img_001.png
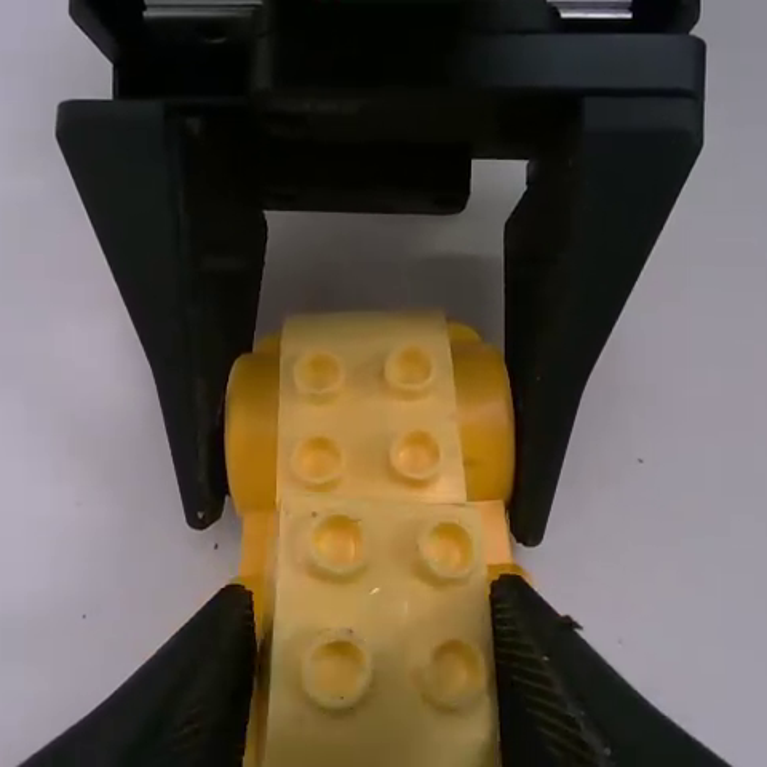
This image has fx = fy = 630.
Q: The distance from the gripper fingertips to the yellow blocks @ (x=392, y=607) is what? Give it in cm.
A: 0.4 cm.
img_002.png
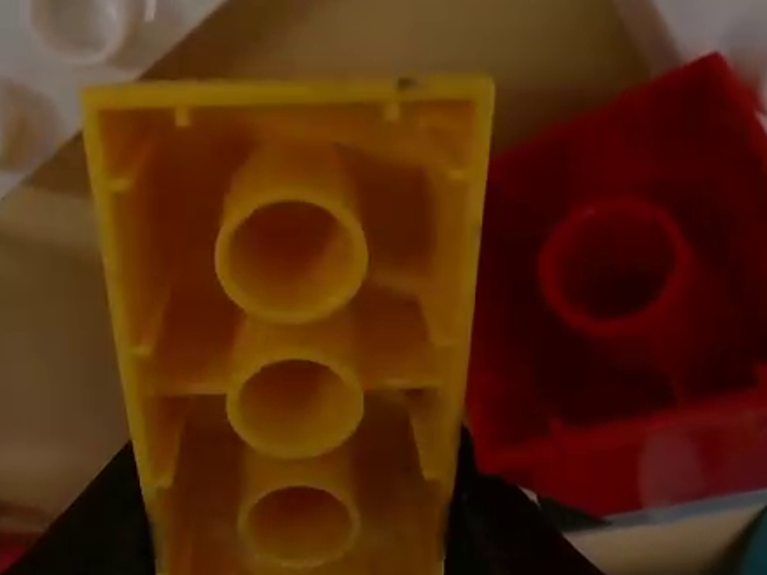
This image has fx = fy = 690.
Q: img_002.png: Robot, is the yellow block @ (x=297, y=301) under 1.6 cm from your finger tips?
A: No.
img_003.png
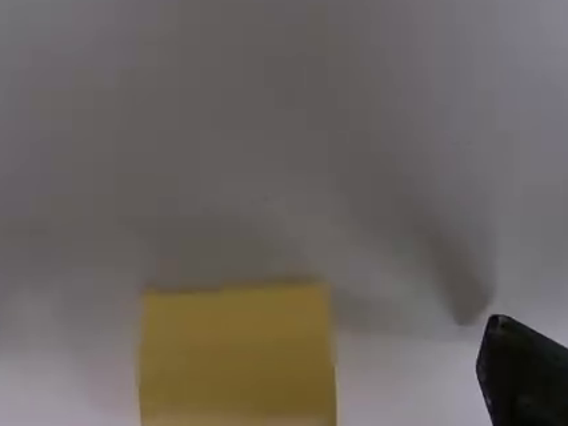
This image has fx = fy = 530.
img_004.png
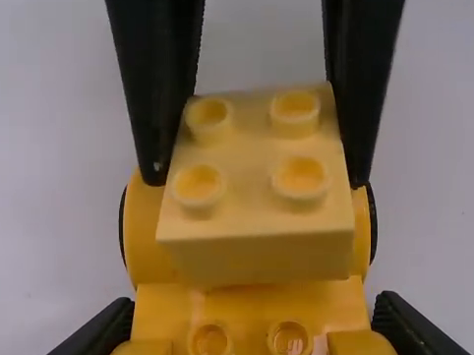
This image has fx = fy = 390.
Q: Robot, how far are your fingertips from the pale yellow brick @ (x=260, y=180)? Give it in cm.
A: 4.4 cm.
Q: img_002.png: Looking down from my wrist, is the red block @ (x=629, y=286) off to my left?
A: No.
